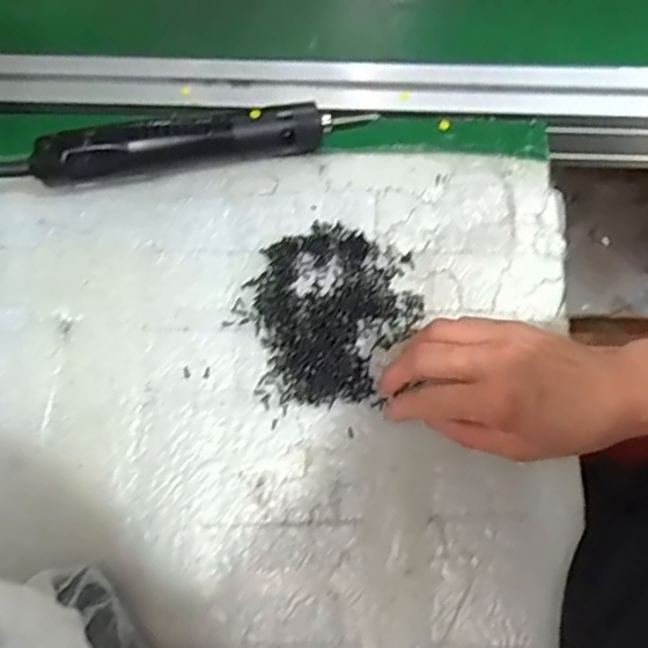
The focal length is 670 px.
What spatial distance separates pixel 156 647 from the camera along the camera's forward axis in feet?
1.317

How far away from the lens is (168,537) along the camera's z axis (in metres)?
0.419

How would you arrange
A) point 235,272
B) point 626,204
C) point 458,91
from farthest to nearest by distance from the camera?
1. point 626,204
2. point 458,91
3. point 235,272

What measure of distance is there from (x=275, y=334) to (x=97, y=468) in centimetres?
14.4

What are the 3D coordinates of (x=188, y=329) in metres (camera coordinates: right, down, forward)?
(-0.092, 0.004, 0.456)

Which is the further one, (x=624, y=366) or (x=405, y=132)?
(x=405, y=132)

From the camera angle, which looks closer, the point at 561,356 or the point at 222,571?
the point at 561,356

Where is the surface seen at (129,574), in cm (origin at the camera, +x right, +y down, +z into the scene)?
(-12.0, 15.4, 41.4)

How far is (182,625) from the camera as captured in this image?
0.406 metres

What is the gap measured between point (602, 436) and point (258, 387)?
0.213 meters

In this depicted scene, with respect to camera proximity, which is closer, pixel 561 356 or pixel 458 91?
pixel 561 356

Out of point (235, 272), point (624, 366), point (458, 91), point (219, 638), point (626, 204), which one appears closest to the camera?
point (624, 366)

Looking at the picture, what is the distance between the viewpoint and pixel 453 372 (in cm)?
37.9

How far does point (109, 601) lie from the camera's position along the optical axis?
380 mm

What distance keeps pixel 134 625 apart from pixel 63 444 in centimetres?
12.2

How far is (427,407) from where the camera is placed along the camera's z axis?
393mm

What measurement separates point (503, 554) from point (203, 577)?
18.7 centimetres

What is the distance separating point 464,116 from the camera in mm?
512

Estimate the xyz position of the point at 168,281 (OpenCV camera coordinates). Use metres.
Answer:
(-0.107, -0.029, 0.463)

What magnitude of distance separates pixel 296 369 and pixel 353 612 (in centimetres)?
15.5

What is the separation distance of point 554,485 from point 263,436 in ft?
0.626

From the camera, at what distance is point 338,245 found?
472 mm

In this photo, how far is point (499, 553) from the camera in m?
0.420
